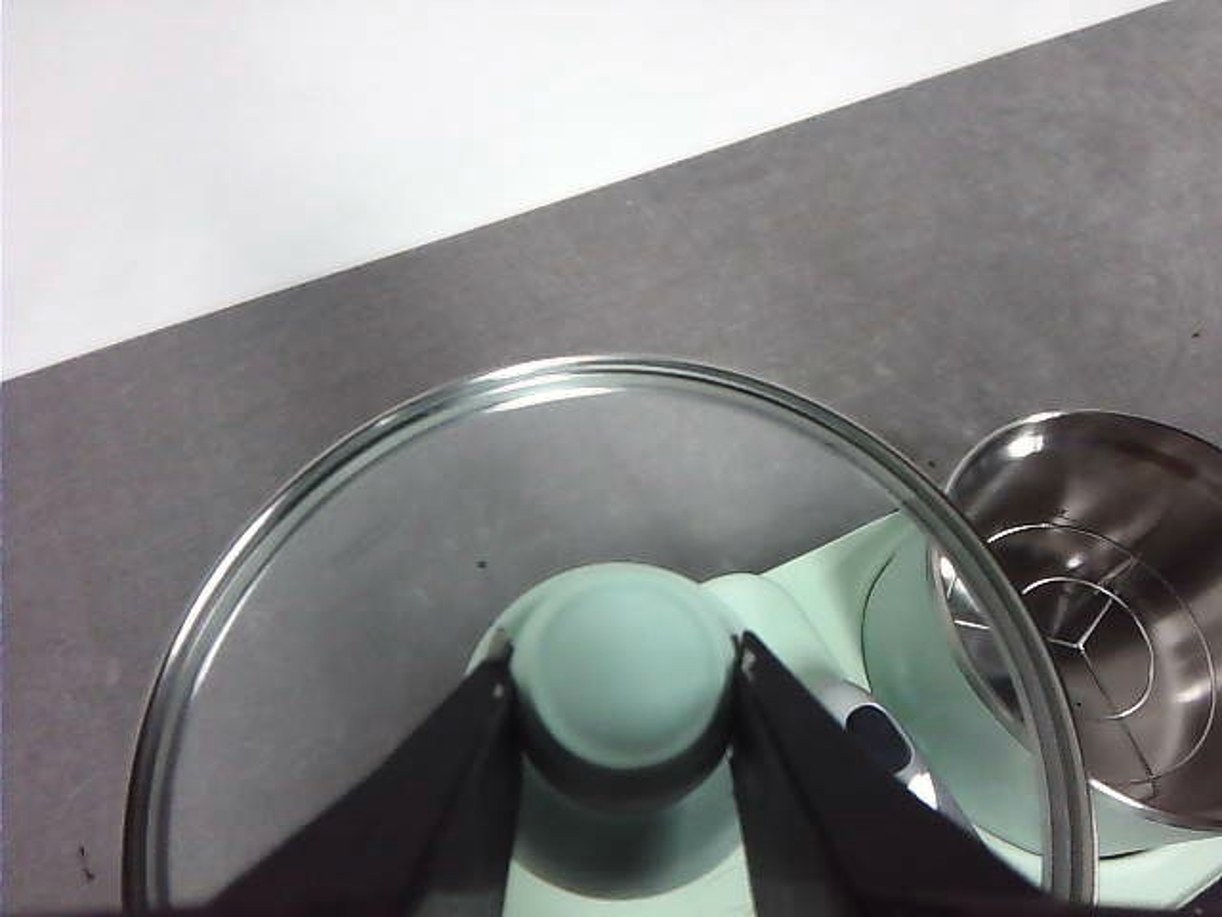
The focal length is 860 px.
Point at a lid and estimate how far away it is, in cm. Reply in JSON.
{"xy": [697, 491], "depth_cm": 46.8}
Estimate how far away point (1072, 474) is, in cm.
36.0
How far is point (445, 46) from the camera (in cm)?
46.1
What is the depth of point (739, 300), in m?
0.556
